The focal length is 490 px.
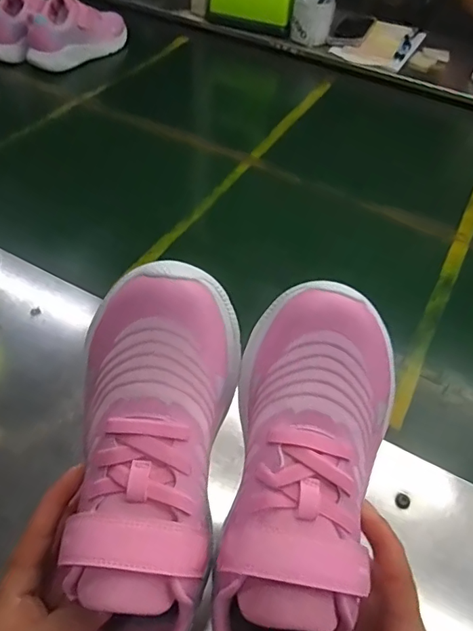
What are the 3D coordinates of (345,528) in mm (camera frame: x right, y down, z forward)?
(57, 111, 254)

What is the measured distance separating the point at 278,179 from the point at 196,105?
626 millimetres

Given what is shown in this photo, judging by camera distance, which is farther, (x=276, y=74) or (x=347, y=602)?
(x=276, y=74)

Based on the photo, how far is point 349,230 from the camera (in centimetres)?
73.5

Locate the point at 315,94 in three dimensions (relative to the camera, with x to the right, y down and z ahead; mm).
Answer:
(151, -422, 934)

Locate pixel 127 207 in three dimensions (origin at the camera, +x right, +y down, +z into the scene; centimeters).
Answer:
(-22.5, -22.3, 101.3)

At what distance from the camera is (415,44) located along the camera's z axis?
1.017 metres

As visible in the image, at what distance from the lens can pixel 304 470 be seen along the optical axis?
25.5 centimetres

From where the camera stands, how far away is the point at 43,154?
83.3 cm

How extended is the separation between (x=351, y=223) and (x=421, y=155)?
432 millimetres

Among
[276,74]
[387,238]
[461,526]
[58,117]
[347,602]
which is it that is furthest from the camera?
[276,74]

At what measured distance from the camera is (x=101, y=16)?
38.33 inches

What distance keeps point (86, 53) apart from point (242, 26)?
1.121 feet

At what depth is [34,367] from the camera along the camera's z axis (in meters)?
0.523

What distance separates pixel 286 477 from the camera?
25.2 centimetres

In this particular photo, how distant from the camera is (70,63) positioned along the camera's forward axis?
0.949m

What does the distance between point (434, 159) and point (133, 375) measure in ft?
3.190

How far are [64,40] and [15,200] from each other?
0.343 metres

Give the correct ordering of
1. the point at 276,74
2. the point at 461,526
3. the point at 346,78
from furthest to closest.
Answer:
the point at 276,74, the point at 346,78, the point at 461,526

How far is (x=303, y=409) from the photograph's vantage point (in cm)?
26.5

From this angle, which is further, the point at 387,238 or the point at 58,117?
the point at 58,117

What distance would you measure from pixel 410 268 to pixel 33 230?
634 millimetres

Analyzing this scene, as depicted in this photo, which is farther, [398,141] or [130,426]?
[398,141]
